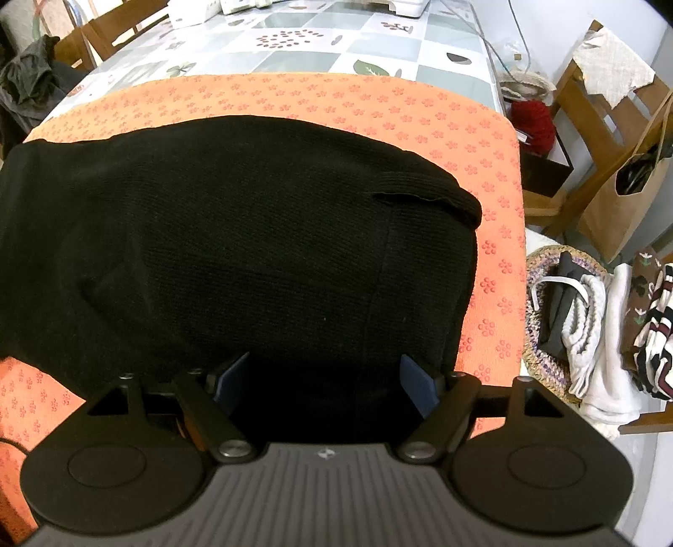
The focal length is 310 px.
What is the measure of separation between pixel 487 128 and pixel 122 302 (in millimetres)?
322

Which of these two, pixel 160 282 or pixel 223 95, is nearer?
pixel 160 282

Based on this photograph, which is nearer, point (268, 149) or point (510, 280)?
point (268, 149)

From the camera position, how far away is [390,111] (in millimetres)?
259

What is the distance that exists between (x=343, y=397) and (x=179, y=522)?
0.094 metres

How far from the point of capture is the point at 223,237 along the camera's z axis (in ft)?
0.462

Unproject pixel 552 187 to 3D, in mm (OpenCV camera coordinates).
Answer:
(563, -244, 616)

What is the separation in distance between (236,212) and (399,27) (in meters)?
0.481

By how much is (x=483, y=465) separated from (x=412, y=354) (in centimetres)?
7.5

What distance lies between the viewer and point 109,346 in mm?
129

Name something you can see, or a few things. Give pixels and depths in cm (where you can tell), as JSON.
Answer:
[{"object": "paper bag", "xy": [622, 202]}, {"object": "tiled-pattern tablecloth", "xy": [336, 46], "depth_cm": 34.1}, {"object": "orange flowered mat", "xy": [496, 168], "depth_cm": 22.8}, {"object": "black knit garment", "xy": [252, 252], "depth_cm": 13.9}]

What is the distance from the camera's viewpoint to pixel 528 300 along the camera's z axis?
51.6cm

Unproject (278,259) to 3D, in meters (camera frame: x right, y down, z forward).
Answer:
(-0.022, -0.011, 0.139)

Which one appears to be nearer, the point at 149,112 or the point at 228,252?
the point at 228,252

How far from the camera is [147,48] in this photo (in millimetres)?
426

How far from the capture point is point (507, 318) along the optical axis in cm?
17.7

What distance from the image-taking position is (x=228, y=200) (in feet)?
0.480

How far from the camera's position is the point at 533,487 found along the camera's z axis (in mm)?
40
